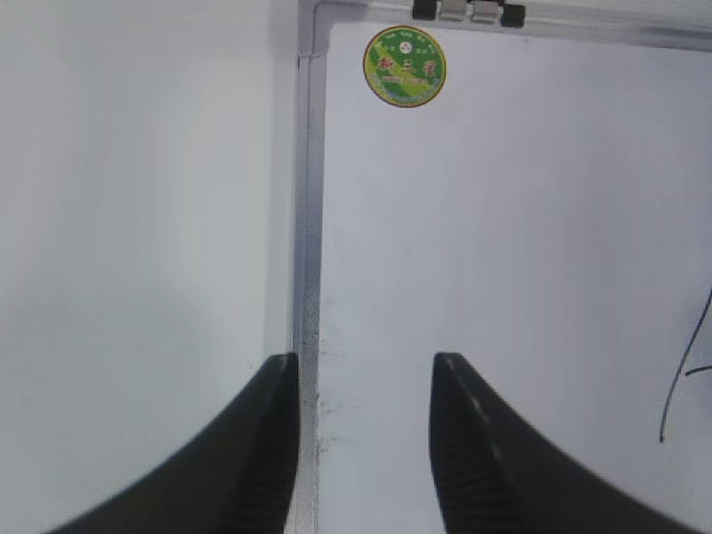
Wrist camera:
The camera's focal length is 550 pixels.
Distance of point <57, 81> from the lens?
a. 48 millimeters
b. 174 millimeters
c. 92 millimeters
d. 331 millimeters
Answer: d
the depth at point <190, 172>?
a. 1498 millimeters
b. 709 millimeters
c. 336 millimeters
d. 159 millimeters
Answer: c
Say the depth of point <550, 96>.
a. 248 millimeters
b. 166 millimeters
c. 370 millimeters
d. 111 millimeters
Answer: c
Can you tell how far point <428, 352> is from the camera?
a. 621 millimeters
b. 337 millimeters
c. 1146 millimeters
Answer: b
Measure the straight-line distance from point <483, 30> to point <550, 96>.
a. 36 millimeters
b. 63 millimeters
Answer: b
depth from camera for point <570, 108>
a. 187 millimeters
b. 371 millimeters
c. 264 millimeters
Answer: b
